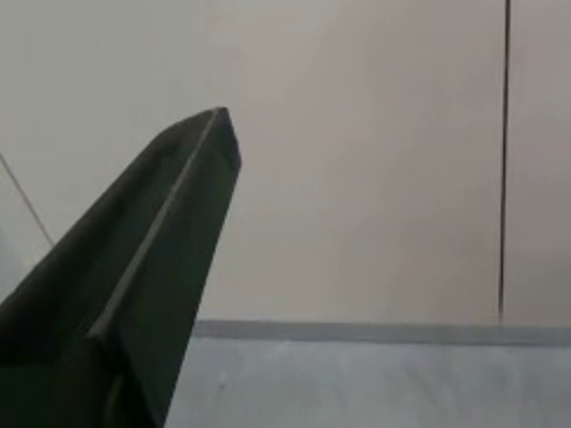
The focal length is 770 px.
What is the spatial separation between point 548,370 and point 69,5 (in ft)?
1.783

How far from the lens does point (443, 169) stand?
1.769ft

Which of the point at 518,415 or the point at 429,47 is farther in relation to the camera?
the point at 518,415

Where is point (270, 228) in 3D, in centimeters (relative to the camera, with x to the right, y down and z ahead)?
(-0.9, 1.0, 62.3)

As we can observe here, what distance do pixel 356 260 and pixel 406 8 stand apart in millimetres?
245

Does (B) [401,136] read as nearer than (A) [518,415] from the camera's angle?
Yes

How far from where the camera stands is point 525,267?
1.976 ft

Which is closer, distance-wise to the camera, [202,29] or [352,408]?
[202,29]

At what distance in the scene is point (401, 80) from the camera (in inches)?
19.24

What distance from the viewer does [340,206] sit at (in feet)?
1.932

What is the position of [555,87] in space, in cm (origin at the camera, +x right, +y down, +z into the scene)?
(17.2, -8.1, 46.7)

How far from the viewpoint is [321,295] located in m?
0.675

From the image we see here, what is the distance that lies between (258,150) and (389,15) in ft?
0.498

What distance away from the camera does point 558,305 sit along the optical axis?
0.632 m

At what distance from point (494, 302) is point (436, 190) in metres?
0.143

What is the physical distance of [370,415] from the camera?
761 millimetres

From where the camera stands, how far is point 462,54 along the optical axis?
0.464 m

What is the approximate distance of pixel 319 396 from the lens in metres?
0.786

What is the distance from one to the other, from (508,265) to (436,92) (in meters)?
0.185

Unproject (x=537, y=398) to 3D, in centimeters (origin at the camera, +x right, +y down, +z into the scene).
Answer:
(24.5, 18.3, 73.1)
